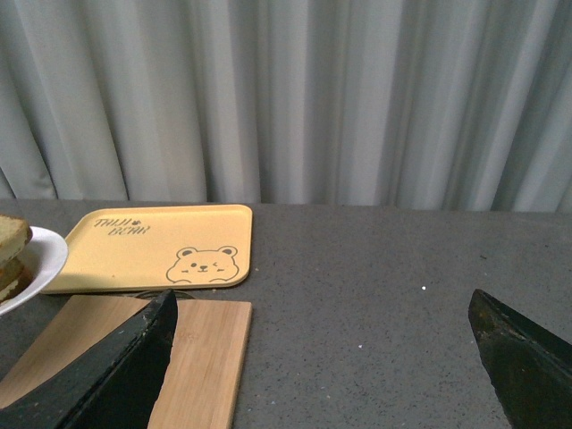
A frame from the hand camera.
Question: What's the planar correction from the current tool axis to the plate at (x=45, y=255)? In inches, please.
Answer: Left: 10.8in / down: 6.2in

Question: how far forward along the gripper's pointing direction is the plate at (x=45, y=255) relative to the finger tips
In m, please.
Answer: 0.238m

